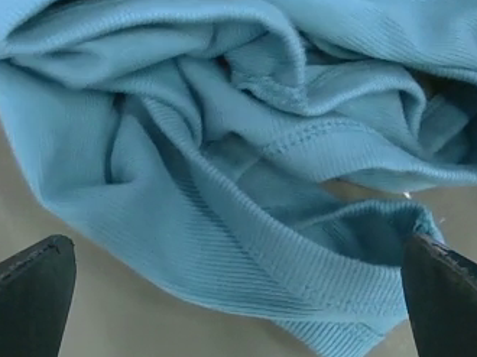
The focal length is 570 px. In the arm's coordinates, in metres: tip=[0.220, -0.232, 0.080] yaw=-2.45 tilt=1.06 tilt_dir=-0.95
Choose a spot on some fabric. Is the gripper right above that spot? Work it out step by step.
Fabric: pixel (205, 22)
Where the gripper would land: (226, 253)
Offset right in the picture: about -0.007 m
Offset up in the picture: about 0.071 m
Picture right, in the arm's axes = (cos(yaw), sin(yaw)) = (cos(-2.45), sin(-2.45)) = (-0.770, -0.638)
Picture up, in the arm's axes = (-sin(yaw), cos(yaw)) = (0.638, -0.770)
Move = offset right * picture right + offset up * picture up = -0.007 * (-0.770, -0.638) + 0.071 * (0.638, -0.770) = (0.051, -0.050) m
Target = tip + move = (0.220, -0.232) + (0.051, -0.050) = (0.271, -0.282) m
Distance to move = sqrt(0.051^2 + (-0.050)^2) = 0.071 m
Lined up (within 0.02 m)? 0.071 >= 0.02, so no
